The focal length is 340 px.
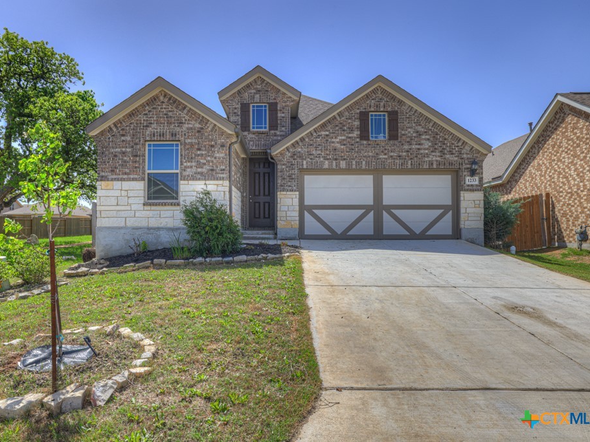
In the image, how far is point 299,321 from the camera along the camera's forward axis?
4498 mm

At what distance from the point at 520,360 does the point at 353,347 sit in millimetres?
1747

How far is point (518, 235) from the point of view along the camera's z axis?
47.0ft

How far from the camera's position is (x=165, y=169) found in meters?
9.77

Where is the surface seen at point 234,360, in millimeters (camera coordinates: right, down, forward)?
(-615, 1414, 3401)

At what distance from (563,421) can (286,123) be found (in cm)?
1294

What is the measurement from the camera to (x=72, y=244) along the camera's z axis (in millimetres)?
18134

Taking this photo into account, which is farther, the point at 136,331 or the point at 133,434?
the point at 136,331

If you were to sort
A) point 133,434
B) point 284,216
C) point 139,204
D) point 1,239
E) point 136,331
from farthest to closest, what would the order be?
point 284,216 → point 139,204 → point 136,331 → point 1,239 → point 133,434

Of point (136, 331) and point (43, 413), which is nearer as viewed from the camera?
point (43, 413)

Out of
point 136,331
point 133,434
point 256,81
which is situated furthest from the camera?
point 256,81

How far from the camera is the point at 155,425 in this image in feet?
8.08

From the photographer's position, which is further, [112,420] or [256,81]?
[256,81]

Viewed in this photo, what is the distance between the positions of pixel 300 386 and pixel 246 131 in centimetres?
1234

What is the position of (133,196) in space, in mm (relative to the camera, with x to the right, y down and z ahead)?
(-4689, -716, 9607)

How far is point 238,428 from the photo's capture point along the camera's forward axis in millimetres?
2494

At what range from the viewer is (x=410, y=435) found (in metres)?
2.55

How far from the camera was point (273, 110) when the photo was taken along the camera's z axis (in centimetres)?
1418

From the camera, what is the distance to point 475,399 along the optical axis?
3011 mm

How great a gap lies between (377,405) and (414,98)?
440 inches

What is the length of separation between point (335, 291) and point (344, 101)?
26.2 ft

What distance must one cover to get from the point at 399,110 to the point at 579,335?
929 centimetres

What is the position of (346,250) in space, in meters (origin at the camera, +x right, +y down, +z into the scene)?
(1.53, 0.87, 10.12)
